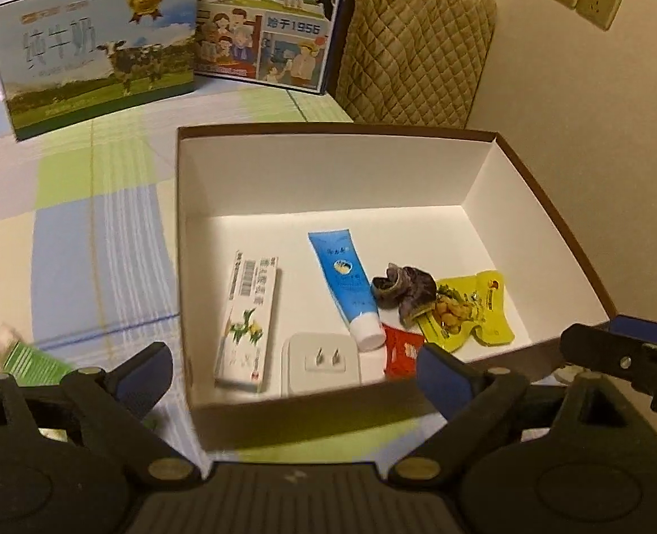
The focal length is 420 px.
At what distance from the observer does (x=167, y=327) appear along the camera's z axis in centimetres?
34.7

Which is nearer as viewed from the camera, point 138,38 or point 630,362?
point 630,362

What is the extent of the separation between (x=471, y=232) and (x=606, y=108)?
0.47 metres

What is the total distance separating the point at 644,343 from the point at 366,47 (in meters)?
0.69

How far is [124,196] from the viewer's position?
16.60 inches

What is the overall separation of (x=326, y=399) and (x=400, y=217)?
0.981 feet

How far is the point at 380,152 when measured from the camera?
1.353 feet

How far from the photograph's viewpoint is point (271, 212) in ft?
1.45

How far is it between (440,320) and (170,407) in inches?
9.93

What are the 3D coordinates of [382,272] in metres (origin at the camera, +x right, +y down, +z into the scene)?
(0.055, 0.006, 0.429)

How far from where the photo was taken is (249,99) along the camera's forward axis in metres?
0.58

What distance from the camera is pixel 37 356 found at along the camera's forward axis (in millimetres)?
248

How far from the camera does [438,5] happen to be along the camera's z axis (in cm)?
68.9

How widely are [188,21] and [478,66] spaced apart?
2.198 ft

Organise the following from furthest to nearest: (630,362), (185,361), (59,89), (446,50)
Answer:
(446,50), (59,89), (185,361), (630,362)

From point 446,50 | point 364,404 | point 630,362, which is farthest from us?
point 446,50

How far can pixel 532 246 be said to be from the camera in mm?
401

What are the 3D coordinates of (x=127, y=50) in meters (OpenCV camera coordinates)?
(-0.254, -0.276, 0.445)

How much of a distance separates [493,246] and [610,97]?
487 mm

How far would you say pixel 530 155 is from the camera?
848 millimetres

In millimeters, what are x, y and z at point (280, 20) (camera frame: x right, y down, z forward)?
(-63, -345, 519)

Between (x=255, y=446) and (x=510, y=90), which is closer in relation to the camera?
(x=255, y=446)

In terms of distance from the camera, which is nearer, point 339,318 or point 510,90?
point 339,318
